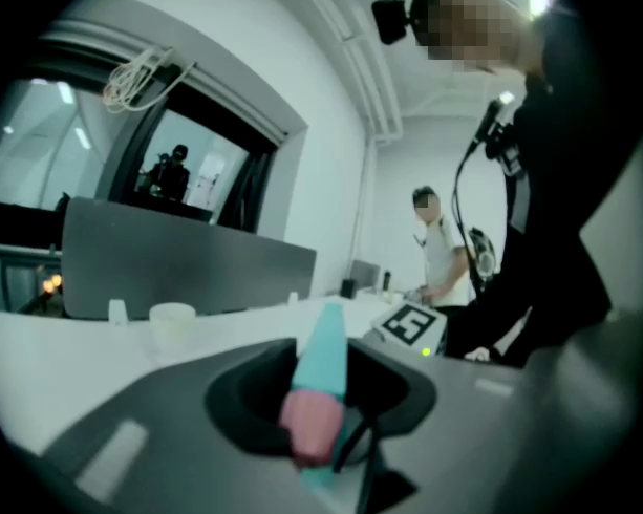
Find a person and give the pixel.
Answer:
[437,255]

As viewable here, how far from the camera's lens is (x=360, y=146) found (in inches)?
62.76

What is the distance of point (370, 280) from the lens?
57.89 inches

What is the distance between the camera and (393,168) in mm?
1867

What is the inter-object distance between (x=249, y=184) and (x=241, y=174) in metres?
0.17

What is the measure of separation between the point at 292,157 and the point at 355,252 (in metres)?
1.15

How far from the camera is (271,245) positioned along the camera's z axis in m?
0.49

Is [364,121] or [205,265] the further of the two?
[364,121]

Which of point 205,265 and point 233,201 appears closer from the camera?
point 205,265

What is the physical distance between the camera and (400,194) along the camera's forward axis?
1.82 metres

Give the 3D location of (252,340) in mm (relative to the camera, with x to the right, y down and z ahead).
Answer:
(-157, 190, 315)

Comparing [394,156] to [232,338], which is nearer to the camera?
[232,338]

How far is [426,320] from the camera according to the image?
0.16m

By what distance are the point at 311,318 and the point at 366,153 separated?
2.03 metres

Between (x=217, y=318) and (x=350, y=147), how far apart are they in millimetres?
1702

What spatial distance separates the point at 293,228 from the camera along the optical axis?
0.83 m

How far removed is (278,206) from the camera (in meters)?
0.83

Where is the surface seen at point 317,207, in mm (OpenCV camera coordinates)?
(-27, -329, 1014)
